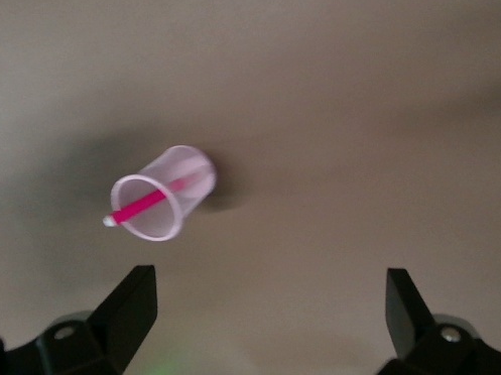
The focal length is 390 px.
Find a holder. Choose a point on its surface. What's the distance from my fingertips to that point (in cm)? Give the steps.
Where the fingertips would meet: pixel (275, 276), depth ≈ 16.4 cm
Holder: pixel (193, 169), depth ≈ 49.5 cm
Ahead = object depth - fingertip depth = 49.5 - 16.4 = 33.1 cm
Right of the fingertips ≈ -12.6 cm
Down from the fingertips ≈ -1.5 cm
Total distance = √(ahead² + right² + down²) = √(33.1² + (-12.6)² + (-1.5)²) = 35.4 cm
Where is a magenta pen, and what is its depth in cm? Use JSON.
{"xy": [136, 208], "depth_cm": 46.8}
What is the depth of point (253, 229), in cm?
55.1
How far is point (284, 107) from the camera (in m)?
0.470
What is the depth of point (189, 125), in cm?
51.6
